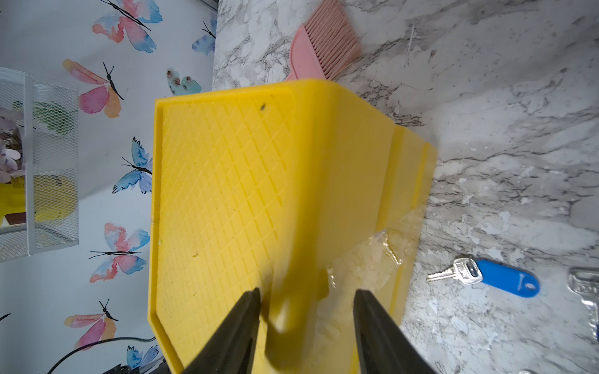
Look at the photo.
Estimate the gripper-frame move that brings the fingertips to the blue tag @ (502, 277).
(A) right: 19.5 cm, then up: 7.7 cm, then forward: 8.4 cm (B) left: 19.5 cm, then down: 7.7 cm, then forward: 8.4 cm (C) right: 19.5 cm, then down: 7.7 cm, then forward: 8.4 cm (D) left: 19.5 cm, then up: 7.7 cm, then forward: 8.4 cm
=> C
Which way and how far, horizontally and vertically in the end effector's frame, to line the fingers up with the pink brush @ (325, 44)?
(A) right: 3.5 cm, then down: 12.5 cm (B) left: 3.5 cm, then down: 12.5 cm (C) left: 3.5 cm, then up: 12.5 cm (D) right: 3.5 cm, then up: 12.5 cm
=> D
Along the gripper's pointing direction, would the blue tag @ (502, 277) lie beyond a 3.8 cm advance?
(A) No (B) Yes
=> B
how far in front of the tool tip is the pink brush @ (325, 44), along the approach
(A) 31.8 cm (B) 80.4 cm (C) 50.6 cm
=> A
